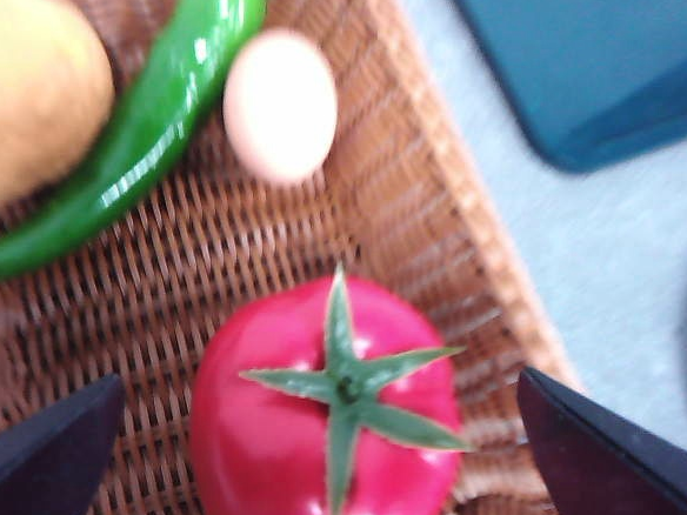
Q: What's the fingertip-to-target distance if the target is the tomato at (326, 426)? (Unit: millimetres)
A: 13 millimetres.
